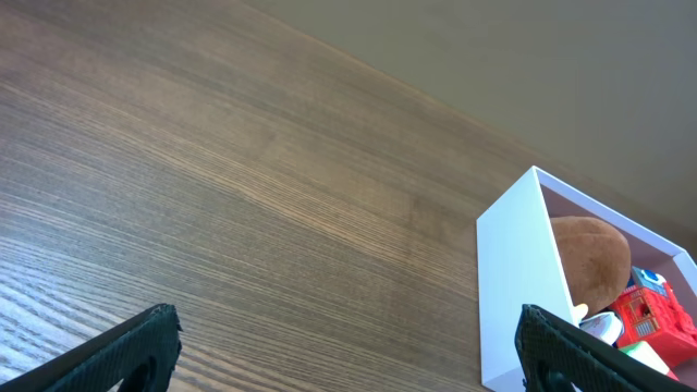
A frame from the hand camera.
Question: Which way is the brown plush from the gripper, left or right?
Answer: right

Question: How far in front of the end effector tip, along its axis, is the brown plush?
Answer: 7.5 in

